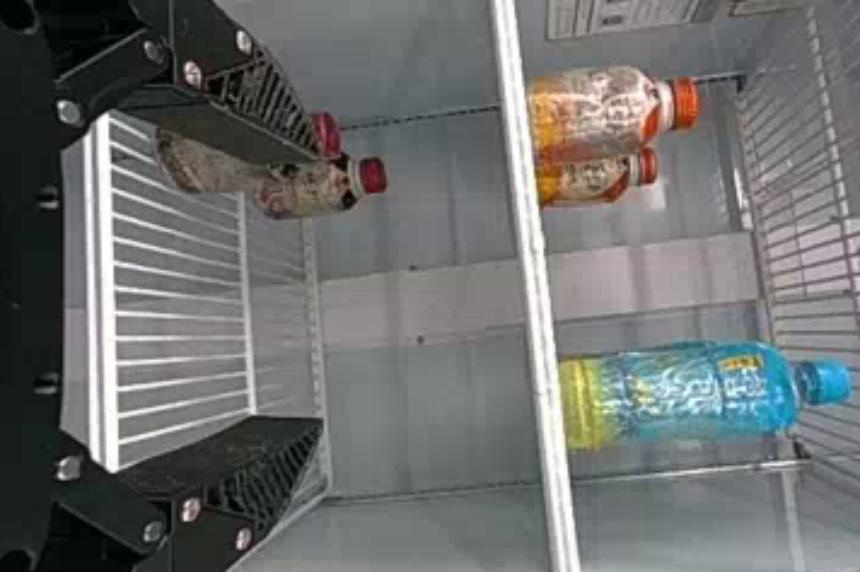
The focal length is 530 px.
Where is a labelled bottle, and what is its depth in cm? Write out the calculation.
Position in the image: (602, 109)
Endpoints: (610, 67), (620, 156)
Size in the image = √((620 - 610)² + (156 - 67)²) = 90 px
True size ≈ 6.4 cm
Depth = focal length × true size / size in the image = 530 × 6.4 / 90 = 37.7 cm
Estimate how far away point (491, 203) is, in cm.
68.1
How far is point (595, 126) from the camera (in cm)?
38.0
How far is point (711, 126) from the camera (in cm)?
66.6
